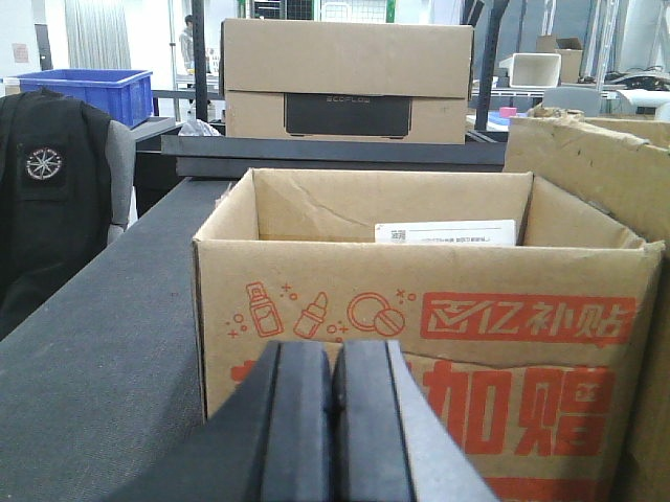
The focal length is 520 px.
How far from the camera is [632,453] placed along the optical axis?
0.25 metres

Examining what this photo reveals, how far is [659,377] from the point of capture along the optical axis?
225 mm

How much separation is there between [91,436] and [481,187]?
0.31 meters

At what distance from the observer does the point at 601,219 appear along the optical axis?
0.28 metres

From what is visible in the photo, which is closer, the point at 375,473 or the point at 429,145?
the point at 375,473

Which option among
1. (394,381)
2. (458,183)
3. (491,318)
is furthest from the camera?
(458,183)

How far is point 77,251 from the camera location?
1.08m

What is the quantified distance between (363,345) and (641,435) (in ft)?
0.70

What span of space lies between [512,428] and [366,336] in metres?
0.08

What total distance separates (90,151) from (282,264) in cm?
103.0

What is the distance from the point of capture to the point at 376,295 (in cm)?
22.6

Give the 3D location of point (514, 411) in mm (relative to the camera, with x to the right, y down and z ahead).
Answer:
(90, 86, 243)

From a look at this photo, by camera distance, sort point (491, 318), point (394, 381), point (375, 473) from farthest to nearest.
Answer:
point (491, 318), point (394, 381), point (375, 473)

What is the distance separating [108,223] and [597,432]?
1100 millimetres

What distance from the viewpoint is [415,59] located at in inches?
38.01

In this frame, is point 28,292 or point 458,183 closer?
point 458,183

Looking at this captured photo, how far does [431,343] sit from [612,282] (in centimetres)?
8.0

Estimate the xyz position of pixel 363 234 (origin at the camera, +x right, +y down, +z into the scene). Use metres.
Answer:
(0.030, 0.005, 0.384)

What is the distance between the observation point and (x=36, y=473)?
1.003 ft

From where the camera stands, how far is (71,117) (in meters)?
1.12

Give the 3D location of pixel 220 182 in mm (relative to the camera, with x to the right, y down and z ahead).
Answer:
(-199, -89, 993)

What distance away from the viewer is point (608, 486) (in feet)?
0.85

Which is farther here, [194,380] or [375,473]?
[194,380]
